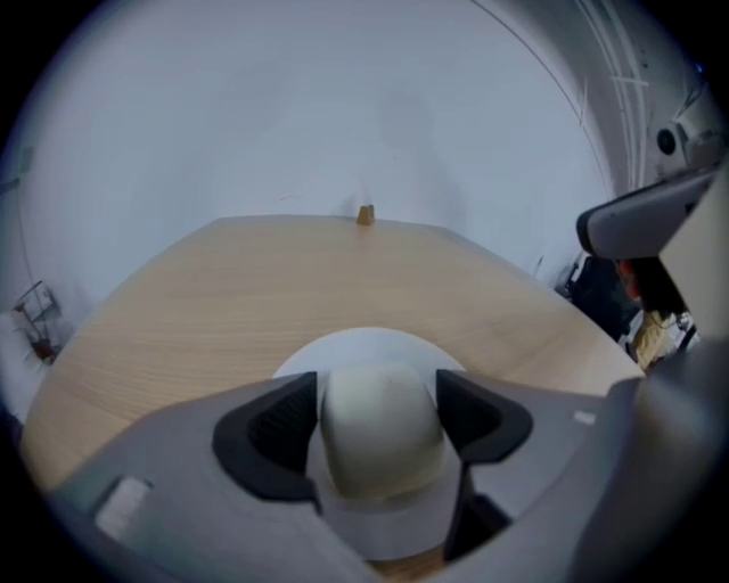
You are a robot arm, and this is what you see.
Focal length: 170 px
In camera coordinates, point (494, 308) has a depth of 23.6 cm.
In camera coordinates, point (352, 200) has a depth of 59.5 cm.
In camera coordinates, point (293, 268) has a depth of 25.2 cm.
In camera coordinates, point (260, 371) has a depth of 11.6 cm.
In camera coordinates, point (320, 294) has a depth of 20.8 cm.
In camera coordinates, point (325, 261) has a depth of 28.3 cm.
